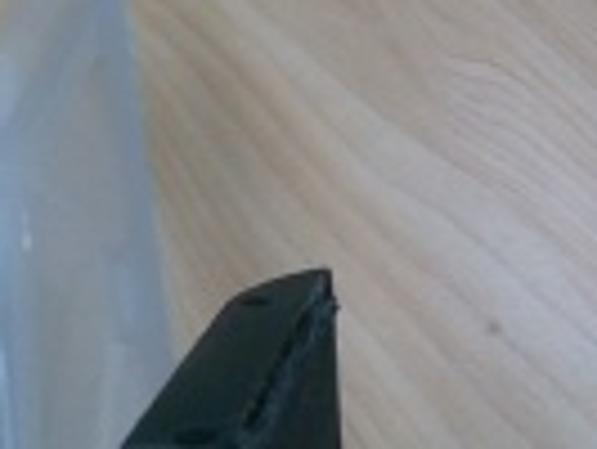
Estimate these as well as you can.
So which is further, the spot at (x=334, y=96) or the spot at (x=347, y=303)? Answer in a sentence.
Between the spot at (x=334, y=96) and the spot at (x=347, y=303), the one lying at greater depth is the spot at (x=334, y=96).

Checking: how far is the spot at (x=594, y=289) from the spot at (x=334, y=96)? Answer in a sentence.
The spot at (x=334, y=96) lies at a distance from the spot at (x=594, y=289) of about 9.6 cm.

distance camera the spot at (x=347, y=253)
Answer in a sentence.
The spot at (x=347, y=253) appears at a camera distance of 25.7 cm.

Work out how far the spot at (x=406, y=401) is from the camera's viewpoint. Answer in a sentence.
The spot at (x=406, y=401) lies at roughly 23.1 cm from the camera.

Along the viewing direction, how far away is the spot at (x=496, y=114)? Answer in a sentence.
The distance from the camera to the spot at (x=496, y=114) is 28.0 cm.

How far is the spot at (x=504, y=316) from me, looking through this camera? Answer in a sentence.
The spot at (x=504, y=316) has a depth from the camera of 24.2 cm.

